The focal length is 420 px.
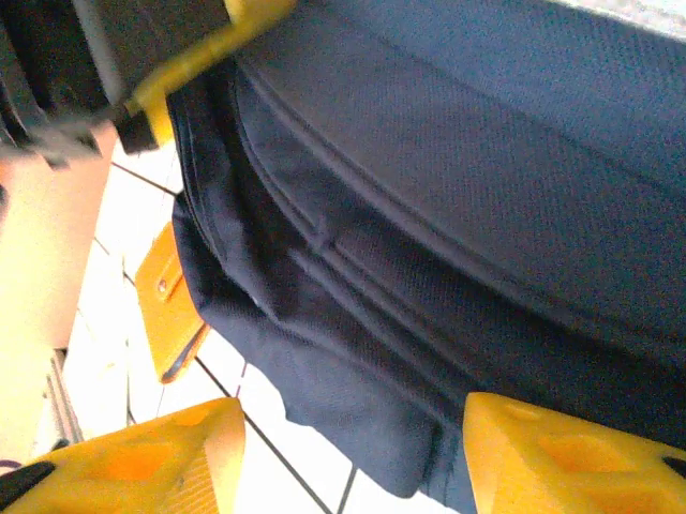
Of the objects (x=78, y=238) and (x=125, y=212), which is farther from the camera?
(x=78, y=238)

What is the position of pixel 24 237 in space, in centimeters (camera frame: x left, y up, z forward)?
(42.9, 3.3, 56.4)

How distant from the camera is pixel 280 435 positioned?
22.2cm

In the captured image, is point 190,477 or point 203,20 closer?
point 190,477

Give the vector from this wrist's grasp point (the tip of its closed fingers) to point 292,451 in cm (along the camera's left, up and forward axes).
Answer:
(2.8, -6.2, 12.1)

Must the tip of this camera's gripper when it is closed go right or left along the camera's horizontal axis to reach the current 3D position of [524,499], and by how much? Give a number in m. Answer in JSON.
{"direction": "right", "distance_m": 0.025}

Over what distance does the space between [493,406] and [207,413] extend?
0.180ft

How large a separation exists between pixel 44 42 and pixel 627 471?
0.14 meters

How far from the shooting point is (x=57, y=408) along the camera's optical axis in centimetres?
56.7

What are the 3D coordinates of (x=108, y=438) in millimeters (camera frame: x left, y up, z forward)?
(40, -30, 71)

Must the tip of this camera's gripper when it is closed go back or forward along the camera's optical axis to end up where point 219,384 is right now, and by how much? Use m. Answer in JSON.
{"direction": "forward", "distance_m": 0.181}

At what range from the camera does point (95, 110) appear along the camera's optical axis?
103 millimetres

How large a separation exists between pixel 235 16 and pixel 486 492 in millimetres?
122

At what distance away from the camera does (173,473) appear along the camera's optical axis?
0.199 feet

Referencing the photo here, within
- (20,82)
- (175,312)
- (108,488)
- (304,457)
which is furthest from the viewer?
(175,312)

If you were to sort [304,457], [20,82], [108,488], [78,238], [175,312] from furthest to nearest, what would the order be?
[78,238]
[175,312]
[304,457]
[20,82]
[108,488]

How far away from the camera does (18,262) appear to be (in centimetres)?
57.0

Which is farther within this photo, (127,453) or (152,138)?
(152,138)

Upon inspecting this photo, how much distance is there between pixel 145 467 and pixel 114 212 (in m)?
0.49

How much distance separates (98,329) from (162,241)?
0.23m

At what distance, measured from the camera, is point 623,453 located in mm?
64

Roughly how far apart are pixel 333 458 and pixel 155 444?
0.14 m

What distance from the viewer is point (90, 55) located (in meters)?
0.10

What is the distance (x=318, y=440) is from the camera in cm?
20.1

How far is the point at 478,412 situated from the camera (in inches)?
3.25

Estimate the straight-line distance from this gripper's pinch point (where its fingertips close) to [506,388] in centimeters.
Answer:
3.8

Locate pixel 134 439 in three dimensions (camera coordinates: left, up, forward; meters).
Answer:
(0.035, -0.030, 0.071)
